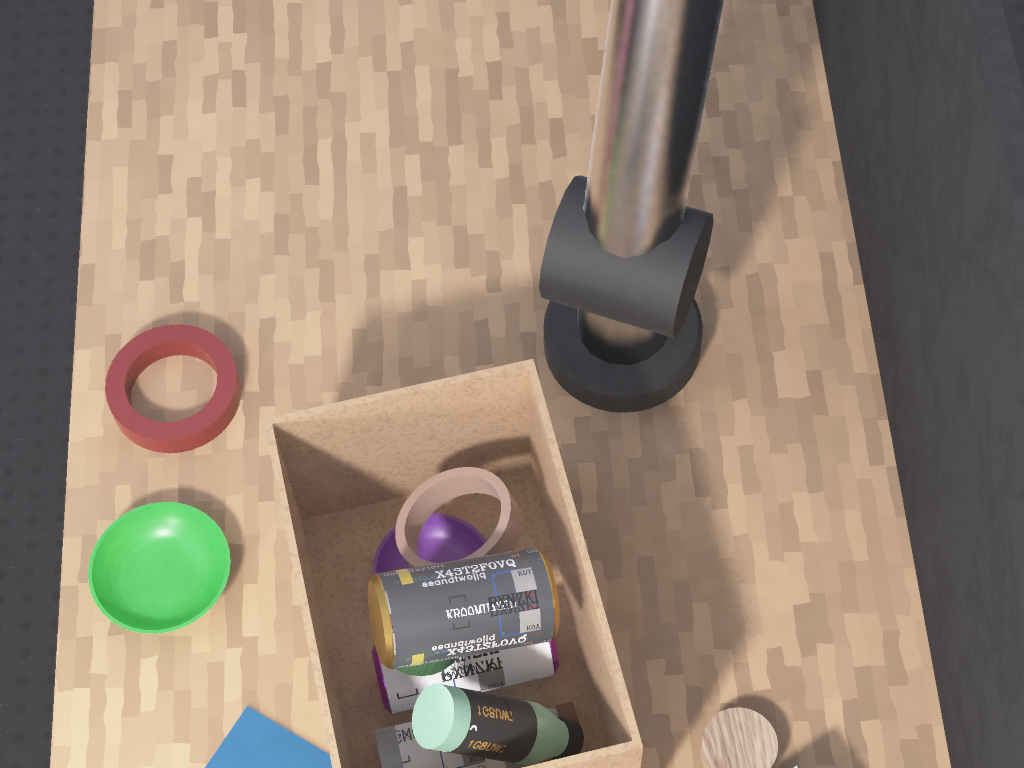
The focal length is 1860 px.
Q1. Of the can at (463, 608) and the bowl at (159, 567), which is a longer way from the camera?
A1. The bowl.

Q2. How far does the bottle at (492, 726) lie from the point of view of this shot?
A2. Approx. 1.26 metres.

Q3. Tell me the distance from the camera to the point at (429, 584).
A3. Approx. 1.25 metres.

